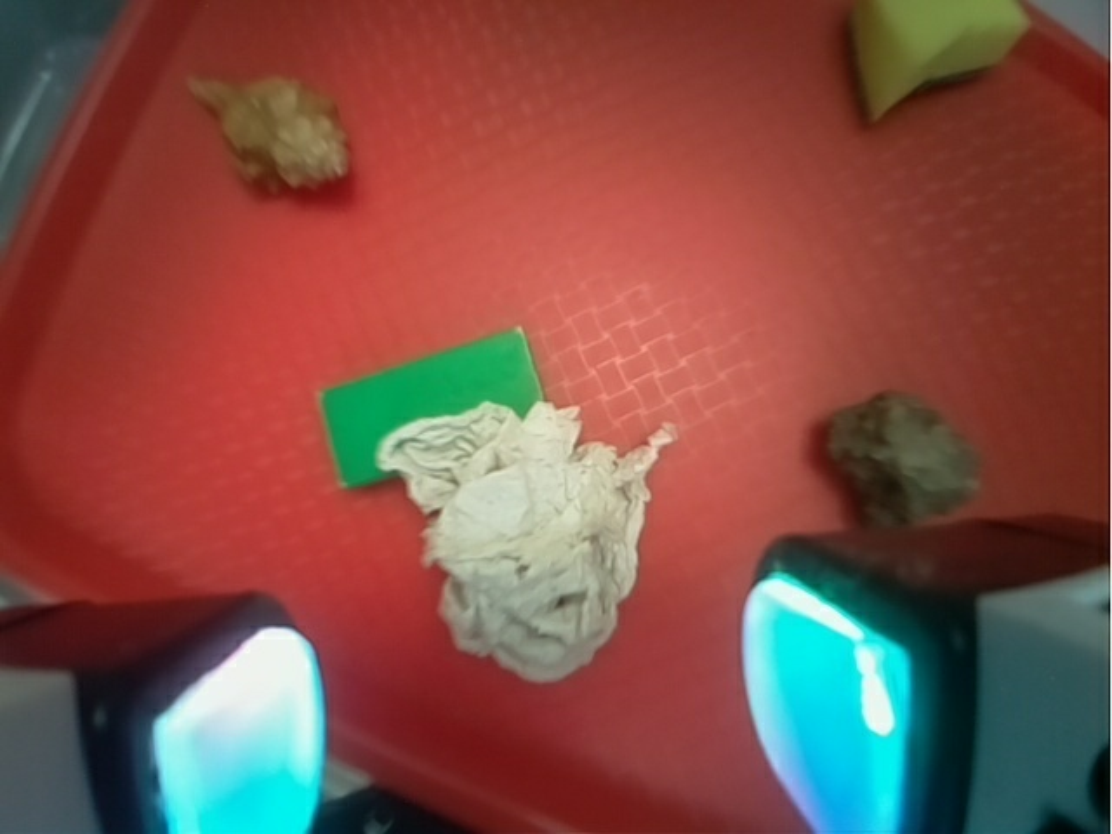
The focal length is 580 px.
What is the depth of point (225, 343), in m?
0.18
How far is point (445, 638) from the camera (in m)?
0.16
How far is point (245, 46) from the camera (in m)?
0.19
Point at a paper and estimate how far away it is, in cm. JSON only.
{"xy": [530, 534], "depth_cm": 13.4}
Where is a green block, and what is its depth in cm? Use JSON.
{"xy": [431, 402], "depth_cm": 15.5}
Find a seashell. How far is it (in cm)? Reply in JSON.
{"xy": [275, 129], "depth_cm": 15.8}
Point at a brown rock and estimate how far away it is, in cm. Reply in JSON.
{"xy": [900, 456], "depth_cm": 13.2}
